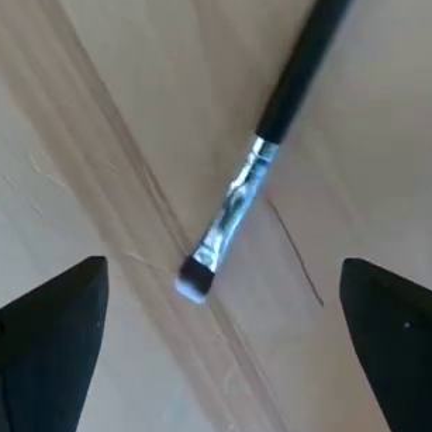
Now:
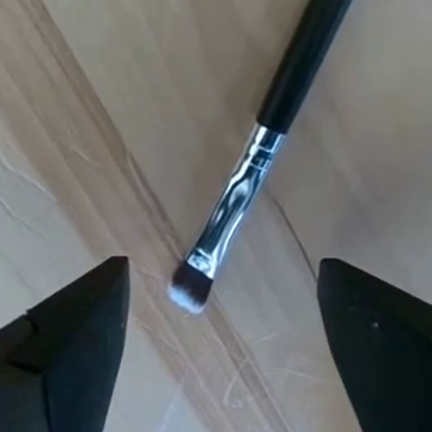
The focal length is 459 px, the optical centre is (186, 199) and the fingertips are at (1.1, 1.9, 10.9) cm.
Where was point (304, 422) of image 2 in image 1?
[298, 410]
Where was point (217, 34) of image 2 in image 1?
[222, 55]
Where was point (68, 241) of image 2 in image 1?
[88, 238]
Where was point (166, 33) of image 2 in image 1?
[175, 52]
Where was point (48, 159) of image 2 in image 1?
[74, 164]
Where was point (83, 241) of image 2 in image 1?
[102, 238]
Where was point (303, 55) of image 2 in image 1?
[298, 73]
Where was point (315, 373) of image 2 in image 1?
[307, 363]
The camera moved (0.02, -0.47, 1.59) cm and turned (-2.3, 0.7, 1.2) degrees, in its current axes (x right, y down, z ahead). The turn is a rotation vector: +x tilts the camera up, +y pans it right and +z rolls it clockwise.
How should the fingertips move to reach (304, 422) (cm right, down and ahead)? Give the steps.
Match in image 1: (298, 410)
Lens distortion: small
Without the rotation = (298, 410) rotated by (2.3, -0.7, -1.2) degrees = (294, 385)
Shift in y = 385 − 422 = -37 px
Pixels from centre = 385 − 199 = 186 px
Depth = (focal length × move down − pixels from centre × move ahead) / shift = (459 × (-0.47) − 186 × 1.59) / (-37) = (-215.73 − 295.74) / (-37) = -511.47 / (-37) = 13.8 cm
Right of the camera = (x − centre x) × depth / focal length = (304 − 186) × 13.8 / 459 = 3.5 cm
Down from the camera = (y − centre y) × depth / focal length = (422 − 199) × 13.8 / 459 = 6.7 cm
From the fingertips = (right, down, depth) − fingertips = (3.5, 6.7, 13.8) − (1.1, 1.9, 10.9) = (2.4, 4.8, 2.9) cm
Would closing now pinch that exact spot? no
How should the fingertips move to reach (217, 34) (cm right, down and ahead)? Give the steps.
Match in image 1: (222, 55)
Lens distortion: small
Without the rotation = (222, 55) rotated by (2.3, -0.7, -1.2) degrees = (214, 34)
Shift in x = 214 − 217 = -3 px, too small to triangulate
Depth ≈ 9.9 cm
Right of the camera = (x − centre x) × depth / focal length = (217 − 186) × 9.9 / 459 = 0.7 cm
Down from the camera = (y − centre y) × depth / focal length = (34 − 199) × 9.9 / 459 = -3.6 cm
From the fingertips = (right, down, depth) − fingertips = (0.7, -3.6, 9.9) − (1.1, 1.9, 10.9) = (-0.4, -5.5, -1.0) cm
Would closing now pinch that exact spot? no
